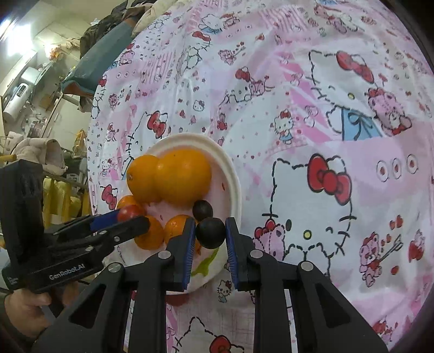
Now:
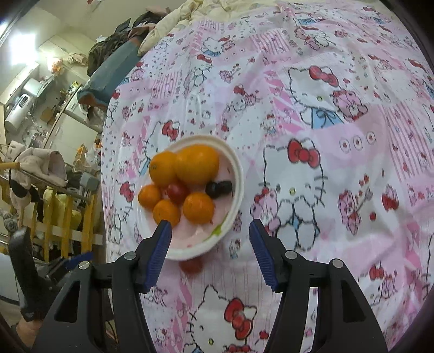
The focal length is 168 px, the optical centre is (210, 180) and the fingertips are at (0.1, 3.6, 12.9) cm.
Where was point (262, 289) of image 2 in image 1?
[252, 334]
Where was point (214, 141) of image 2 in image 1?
[207, 143]
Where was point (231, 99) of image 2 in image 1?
[232, 86]
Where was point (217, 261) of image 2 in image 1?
[204, 298]
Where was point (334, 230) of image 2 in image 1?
[349, 280]
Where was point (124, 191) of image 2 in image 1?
[106, 196]
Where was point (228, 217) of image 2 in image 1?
[219, 253]
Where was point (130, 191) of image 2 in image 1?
[113, 197]
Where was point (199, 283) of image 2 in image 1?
[184, 312]
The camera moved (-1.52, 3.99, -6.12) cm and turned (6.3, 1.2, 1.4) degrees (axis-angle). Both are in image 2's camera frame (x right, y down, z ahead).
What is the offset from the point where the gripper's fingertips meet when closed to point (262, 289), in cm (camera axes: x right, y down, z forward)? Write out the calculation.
Same point in image 1: (252, 334)
Lens distortion: too large to triangulate
Depth by eye ≈ 15.5 cm
Right of the camera ≈ 6.0 cm
Down from the camera ≈ 12.3 cm
From the fingertips = (right, down, depth) − fingertips = (6.0, 12.3, 15.5) − (0.1, 3.6, 12.9) = (5.9, 8.7, 2.6) cm
Is that point where the fingertips would close? no
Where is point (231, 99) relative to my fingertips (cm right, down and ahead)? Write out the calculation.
Same point in image 1: (232, 86)
Lens distortion: too large to triangulate
Depth by eye ≈ 27.0 cm
Right of the camera ≈ 3.8 cm
Down from the camera ≈ -14.4 cm
From the fingertips = (right, down, depth) − fingertips = (3.8, -14.4, 27.0) − (0.1, 3.6, 12.9) = (3.7, -18.0, 14.1) cm
Is that point where the fingertips would close? no
